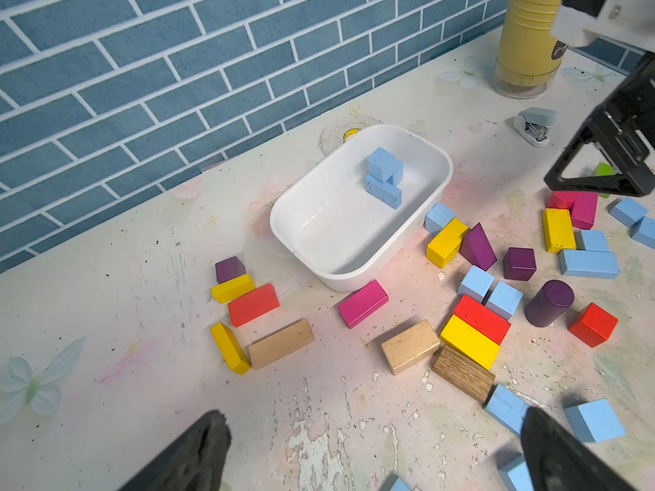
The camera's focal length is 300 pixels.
From the fingertips, the distance to the white tray at (341,230) comes to 356 millimeters.
Moving straight along its axis, the tool tip reaches the level of the pink brick at (368,299) after 240 millimeters.
The horizontal offset in the image from the tool tip to the pink brick at (368,299) is 4 millimeters to the left.
